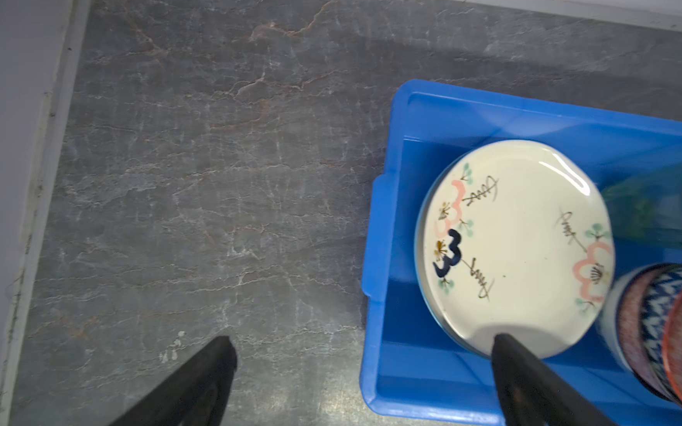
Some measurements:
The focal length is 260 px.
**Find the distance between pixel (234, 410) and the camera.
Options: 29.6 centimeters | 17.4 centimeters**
29.6 centimeters

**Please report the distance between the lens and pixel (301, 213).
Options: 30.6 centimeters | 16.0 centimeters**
30.6 centimeters

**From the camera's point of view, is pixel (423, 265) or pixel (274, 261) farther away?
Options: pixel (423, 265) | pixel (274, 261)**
pixel (274, 261)

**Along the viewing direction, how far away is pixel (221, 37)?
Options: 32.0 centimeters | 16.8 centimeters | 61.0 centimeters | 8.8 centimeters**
32.0 centimeters

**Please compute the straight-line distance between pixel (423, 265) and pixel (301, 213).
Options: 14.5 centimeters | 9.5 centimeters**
14.5 centimeters

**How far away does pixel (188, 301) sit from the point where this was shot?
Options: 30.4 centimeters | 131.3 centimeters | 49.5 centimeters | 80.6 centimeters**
30.4 centimeters

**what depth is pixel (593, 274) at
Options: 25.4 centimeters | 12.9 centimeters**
25.4 centimeters

